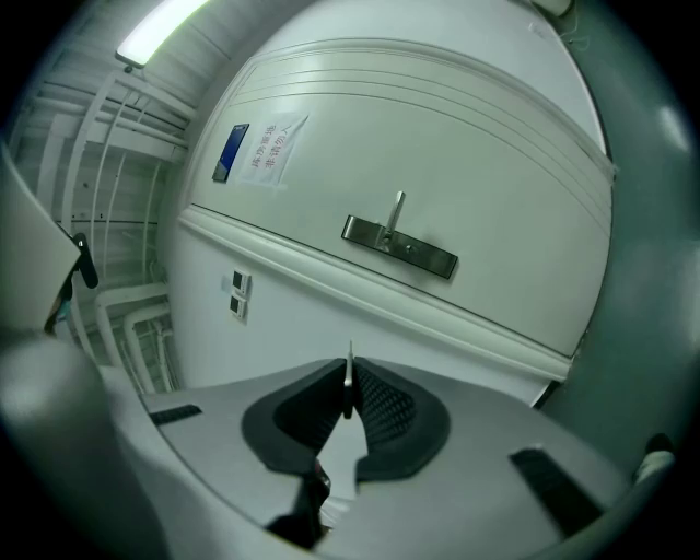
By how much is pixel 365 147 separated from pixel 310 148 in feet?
0.603

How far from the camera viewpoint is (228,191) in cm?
54.0

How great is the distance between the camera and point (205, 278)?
63.5 centimetres

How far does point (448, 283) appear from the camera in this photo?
16.65 inches

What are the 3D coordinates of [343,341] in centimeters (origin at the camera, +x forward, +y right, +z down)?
(51.6, -2.4, 20.7)

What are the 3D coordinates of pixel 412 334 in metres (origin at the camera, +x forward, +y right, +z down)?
(0.464, 0.185, 0.168)

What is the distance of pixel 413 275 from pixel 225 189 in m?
0.790

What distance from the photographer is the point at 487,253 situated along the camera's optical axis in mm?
385

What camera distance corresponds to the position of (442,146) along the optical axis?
14.50 inches

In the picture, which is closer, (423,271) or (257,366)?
(423,271)

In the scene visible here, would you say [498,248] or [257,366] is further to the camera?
[257,366]

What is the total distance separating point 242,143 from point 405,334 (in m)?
0.951

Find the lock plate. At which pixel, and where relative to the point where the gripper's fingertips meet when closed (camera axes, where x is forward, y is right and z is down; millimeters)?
[399, 246], offset (323, 137, -138)

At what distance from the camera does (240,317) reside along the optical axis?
60.1 cm

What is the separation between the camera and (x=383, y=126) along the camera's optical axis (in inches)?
15.51

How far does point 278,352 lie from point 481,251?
77.4 cm

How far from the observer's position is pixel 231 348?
0.657 metres

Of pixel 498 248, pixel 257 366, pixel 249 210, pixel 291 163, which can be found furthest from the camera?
pixel 257 366

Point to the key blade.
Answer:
(348, 362)
